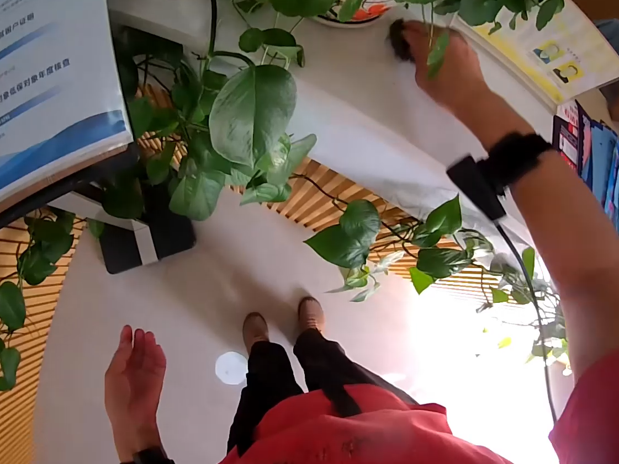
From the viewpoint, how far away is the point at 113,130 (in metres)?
0.296

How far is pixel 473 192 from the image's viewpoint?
292mm

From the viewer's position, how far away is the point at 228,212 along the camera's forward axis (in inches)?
45.39

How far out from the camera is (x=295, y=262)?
120.2 centimetres

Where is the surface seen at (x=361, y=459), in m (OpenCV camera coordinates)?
(0.032, 0.146, 0.181)

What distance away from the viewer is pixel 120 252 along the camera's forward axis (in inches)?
41.00

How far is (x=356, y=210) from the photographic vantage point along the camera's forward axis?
0.605 metres

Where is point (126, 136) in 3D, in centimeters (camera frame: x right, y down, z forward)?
(-18.1, -9.7, 29.3)

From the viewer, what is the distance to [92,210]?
102.8 cm

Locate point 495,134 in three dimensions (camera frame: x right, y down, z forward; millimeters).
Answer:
(162, -90, 261)

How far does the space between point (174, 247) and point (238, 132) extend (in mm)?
921

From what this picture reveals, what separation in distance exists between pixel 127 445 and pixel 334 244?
48.8 centimetres

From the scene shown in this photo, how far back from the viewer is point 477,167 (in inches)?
11.25

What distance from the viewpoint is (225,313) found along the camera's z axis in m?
1.131
